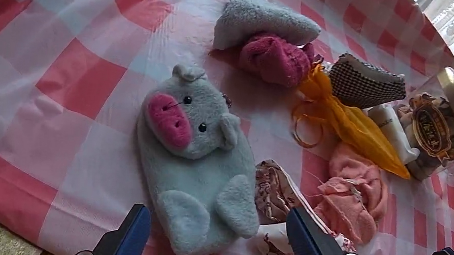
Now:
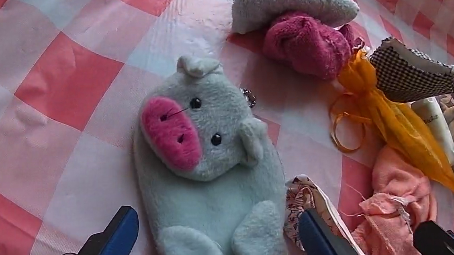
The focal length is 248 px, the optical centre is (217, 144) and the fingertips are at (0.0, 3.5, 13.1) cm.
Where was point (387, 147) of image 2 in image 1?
[342, 143]
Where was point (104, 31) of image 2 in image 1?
[110, 41]
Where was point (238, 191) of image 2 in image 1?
[218, 168]
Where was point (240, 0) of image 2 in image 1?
[221, 22]
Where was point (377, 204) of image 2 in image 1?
[332, 185]
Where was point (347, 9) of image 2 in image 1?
[310, 31]
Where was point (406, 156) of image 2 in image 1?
[358, 149]
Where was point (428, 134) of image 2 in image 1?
[378, 131]
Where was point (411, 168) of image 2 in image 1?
[363, 159]
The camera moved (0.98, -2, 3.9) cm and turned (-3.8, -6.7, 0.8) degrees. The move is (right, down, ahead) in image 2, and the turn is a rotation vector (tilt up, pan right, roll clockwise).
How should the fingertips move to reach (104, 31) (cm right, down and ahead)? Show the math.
Same point in image 1: (110, 41)
Lens distortion: significant, but it mostly cancels in the depth
Corrected for the turn = (110, 41) rotated by (3.8, 6.7, -0.8) degrees = (139, 27)
Disparity in x = 139 - 104 = 35 px
Pixels from centre = 139 - 217 = -78 px
Depth = (focal length * move right - pixels from centre * move ahead) / disparity = (248 * 0.98 - (-78) * 3.9) / 35 = (243.04 - (-304.2)) / 35 = 547.24 / 35 = 15.6 cm
Right of the camera: about -8.3 cm
Down from the camera: about -8.3 cm
From the fingertips = (right, down, depth) - fingertips = (-8.3, -8.3, 15.6) - (0.0, 3.5, 13.1) = (-8.3, -11.8, 2.5) cm
Would the fingertips close on that exact spot? no
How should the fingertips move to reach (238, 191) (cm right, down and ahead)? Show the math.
Same point in image 1: (218, 168)
Lens distortion: small
Corrected for the turn = (218, 168) rotated by (3.8, 6.7, -0.8) degrees = (247, 151)
Disparity in y = 151 - 191 = -40 px
Pixels from centre = 151 - 144 = 7 px
Depth = (focal length * move down - pixels from centre * move ahead) / disparity = (248 * (-2) - 7 * 3.9) / (-40) = (-496 - 27.3) / (-40) = -523.3 / (-40) = 13.1 cm
Right of the camera = (x - centre x) * depth / focal length = (238 - 217) * 13.1 / 248 = 1.1 cm
Down from the camera = (y - centre y) * depth / focal length = (191 - 144) * 13.1 / 248 = 2.5 cm
From the fingertips = (right, down, depth) - fingertips = (1.1, 2.5, 13.1) - (0.0, 3.5, 13.1) = (1.1, -1.0, 0.0) cm
Would the fingertips close on that exact spot? yes
